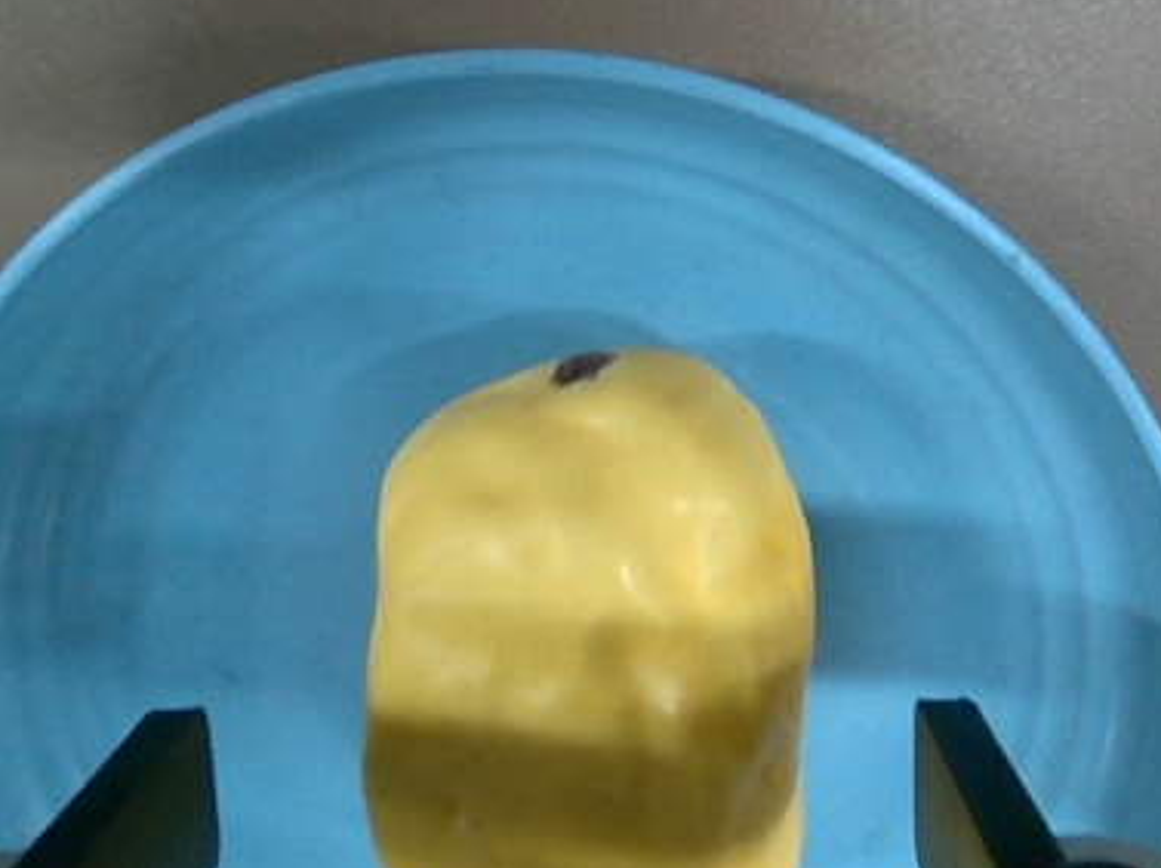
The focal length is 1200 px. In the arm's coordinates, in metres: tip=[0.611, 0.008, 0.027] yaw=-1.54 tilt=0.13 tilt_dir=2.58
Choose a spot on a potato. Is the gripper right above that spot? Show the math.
Potato: at (592, 635)
Spot straight below the gripper: (566, 734)
Offset right in the image ≈ 0.007 m
Offset up in the image ≈ 0.027 m
Image right, in the arm's axes = (cos(yaw), sin(yaw)) = (cos(-1.54), sin(-1.54)) = (0.031, -1.000)
Image up, in the arm's axes = (-sin(yaw), cos(yaw)) = (1.000, 0.031)
Move = offset right × image right + offset up × image up = 0.007 × (0.031, -1.000) + 0.027 × (1.000, 0.031) = (0.027, -0.006) m
Target = tip + move = (0.611, 0.008) + (0.027, -0.006) = (0.638, 0.002) m
Distance to move = √(0.027² + (-0.006)²) = 0.028 m
Lined up (within 0.02 m)? 0.028 ≥ 0.02, so no
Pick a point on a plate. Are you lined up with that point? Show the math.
Plate: at (81, 484)
Spot straight below the gripper: (566, 734)
Offset right in the image ≈ -0.075 m
Offset up in the image ≈ 0.028 m
Image right, in the arm's axes = (cos(yaw), sin(yaw)) = (cos(-1.54), sin(-1.54)) = (0.031, -1.000)
Image up, in the arm's axes = (-sin(yaw), cos(yaw)) = (1.000, 0.031)
Move = offset right × image right + offset up × image up = -0.075 × (0.031, -1.000) + 0.028 × (1.000, 0.031) = (0.026, 0.076) m
Target = tip + move = (0.611, 0.008) + (0.026, 0.076) = (0.637, 0.084) m
Distance to move = √(0.026² + 0.076²) = 0.080 m
Lined up (within 0.02 m)? 0.080 ≥ 0.02, so no
